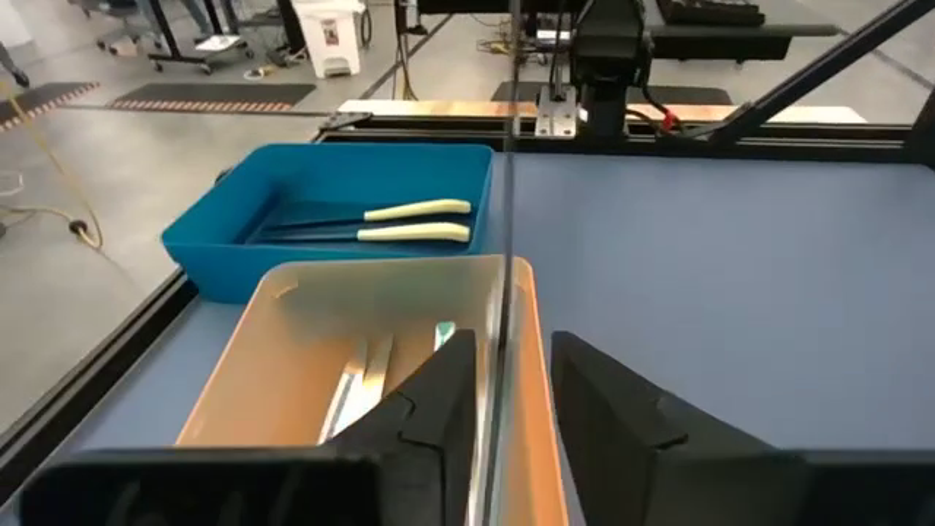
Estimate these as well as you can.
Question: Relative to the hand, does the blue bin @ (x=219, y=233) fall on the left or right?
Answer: left

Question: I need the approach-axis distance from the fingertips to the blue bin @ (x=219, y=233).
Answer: 32.1 centimeters

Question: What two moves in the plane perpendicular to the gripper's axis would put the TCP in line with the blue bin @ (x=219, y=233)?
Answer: left by 24.4 centimeters / down by 6.3 centimeters

